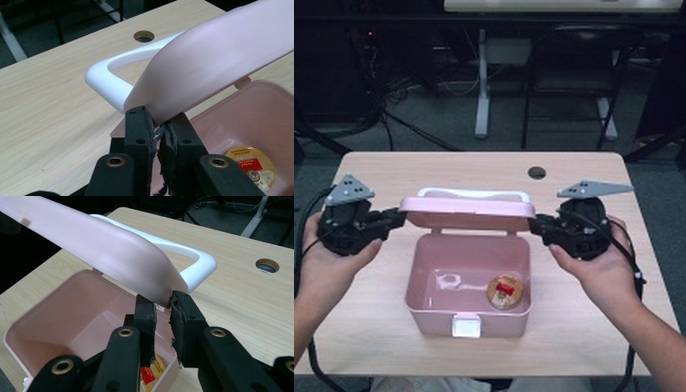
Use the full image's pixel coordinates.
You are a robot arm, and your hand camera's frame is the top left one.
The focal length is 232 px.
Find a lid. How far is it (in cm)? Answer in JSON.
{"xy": [238, 51], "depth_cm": 8.7}
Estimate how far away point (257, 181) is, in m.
0.307
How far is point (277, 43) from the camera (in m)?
0.088
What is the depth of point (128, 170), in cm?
6.6
